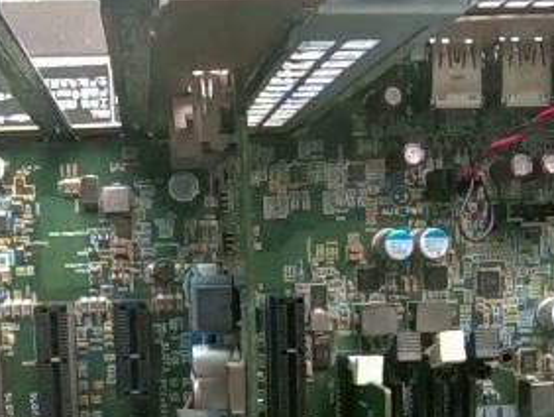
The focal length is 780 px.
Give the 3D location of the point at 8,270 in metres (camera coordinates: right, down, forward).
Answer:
(-0.071, 0.016, 0.199)

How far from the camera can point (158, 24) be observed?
10.7 centimetres

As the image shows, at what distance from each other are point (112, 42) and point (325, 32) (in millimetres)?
31

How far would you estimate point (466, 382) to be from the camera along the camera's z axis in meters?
0.215

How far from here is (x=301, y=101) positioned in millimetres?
169

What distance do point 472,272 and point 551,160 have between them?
0.115 feet

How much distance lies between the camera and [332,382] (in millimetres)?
212

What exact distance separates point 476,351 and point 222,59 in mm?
114

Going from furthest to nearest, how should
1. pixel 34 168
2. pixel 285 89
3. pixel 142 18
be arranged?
pixel 34 168 > pixel 285 89 > pixel 142 18

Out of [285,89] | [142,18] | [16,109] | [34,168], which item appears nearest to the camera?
[142,18]

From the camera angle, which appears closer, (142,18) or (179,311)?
(142,18)

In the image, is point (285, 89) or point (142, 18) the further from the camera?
point (285, 89)

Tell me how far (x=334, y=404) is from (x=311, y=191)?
58 mm

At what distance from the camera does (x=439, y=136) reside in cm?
21.4

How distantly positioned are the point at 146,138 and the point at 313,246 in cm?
5.3

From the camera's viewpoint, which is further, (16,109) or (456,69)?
(456,69)

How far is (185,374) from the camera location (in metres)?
0.205

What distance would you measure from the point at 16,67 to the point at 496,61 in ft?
0.417

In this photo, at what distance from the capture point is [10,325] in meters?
0.198

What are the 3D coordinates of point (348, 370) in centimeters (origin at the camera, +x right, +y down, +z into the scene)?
(1.8, 4.2, 20.2)

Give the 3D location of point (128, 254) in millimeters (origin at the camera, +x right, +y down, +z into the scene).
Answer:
(-40, 12, 205)

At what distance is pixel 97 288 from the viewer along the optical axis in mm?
203

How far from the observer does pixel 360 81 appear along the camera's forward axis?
0.509 feet
